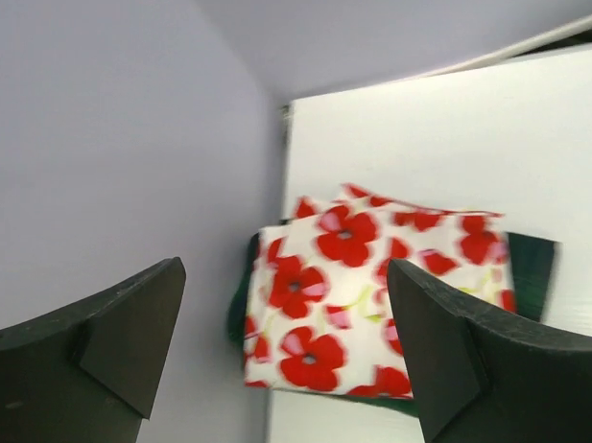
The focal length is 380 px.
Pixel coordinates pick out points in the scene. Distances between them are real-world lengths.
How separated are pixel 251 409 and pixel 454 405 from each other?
0.461 meters

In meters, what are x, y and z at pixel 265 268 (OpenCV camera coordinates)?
(-0.031, 0.048, 0.386)

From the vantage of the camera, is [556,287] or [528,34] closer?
[556,287]

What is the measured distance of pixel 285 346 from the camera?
13.92 inches

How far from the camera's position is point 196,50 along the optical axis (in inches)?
17.40

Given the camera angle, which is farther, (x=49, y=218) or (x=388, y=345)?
(x=388, y=345)

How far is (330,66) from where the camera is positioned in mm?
527

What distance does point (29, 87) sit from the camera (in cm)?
26.3

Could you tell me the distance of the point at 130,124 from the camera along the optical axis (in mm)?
345

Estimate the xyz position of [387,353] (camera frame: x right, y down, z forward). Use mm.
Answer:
(82, 119, 337)

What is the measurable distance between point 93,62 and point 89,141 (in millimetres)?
67

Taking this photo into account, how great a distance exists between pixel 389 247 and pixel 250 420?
0.303m

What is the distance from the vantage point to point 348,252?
0.368 meters

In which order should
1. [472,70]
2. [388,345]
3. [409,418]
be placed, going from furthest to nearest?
[472,70], [409,418], [388,345]

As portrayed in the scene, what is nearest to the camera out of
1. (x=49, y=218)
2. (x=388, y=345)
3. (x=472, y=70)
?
(x=49, y=218)

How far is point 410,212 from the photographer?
37.9 cm

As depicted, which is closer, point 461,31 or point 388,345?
point 388,345

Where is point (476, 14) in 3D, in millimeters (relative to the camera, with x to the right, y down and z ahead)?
(219, -251, 451)

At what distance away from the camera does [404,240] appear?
0.363 metres

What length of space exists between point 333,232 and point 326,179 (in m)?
0.162

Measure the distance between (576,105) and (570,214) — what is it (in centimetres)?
13.3

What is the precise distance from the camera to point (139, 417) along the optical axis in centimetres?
10.9

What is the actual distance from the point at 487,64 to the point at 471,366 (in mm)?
524
